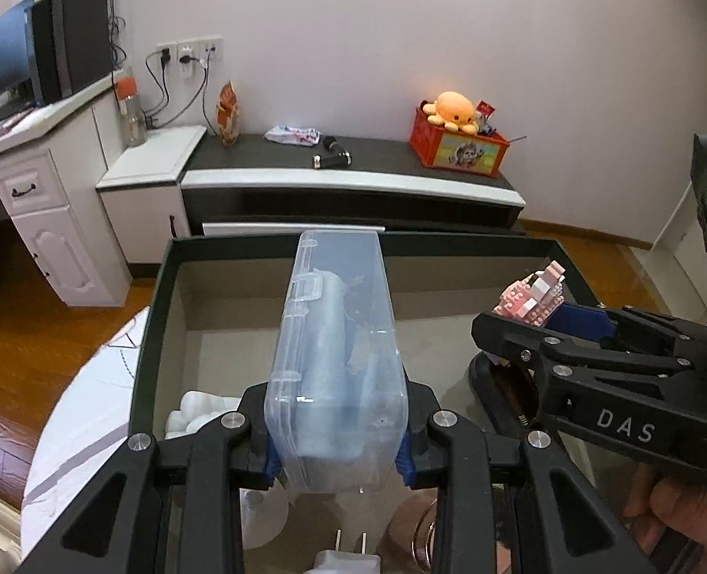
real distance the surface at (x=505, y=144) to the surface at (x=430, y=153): 30.5 centimeters
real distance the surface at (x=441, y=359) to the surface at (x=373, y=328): 12.3 centimeters
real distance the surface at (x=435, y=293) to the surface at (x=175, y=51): 117.5 centimeters
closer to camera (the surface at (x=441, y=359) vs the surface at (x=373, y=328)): the surface at (x=373, y=328)
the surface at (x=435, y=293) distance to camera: 23.0 centimeters
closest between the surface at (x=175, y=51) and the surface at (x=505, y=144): the surface at (x=175, y=51)
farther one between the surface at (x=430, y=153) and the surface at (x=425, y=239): the surface at (x=430, y=153)
